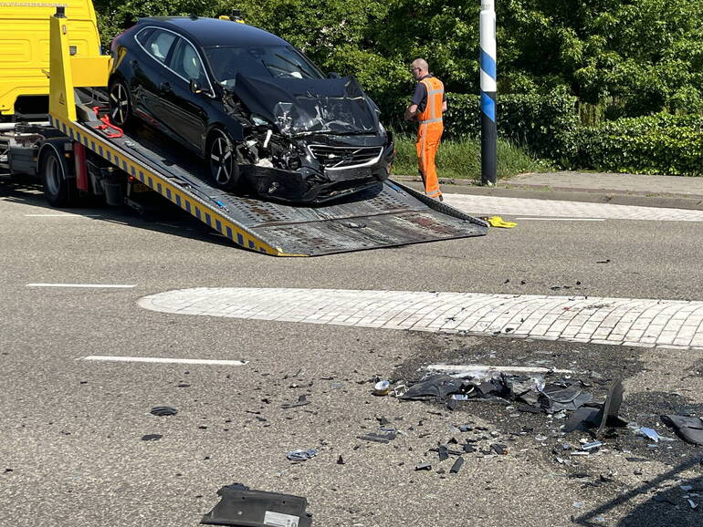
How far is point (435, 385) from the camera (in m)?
6.41
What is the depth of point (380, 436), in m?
5.70
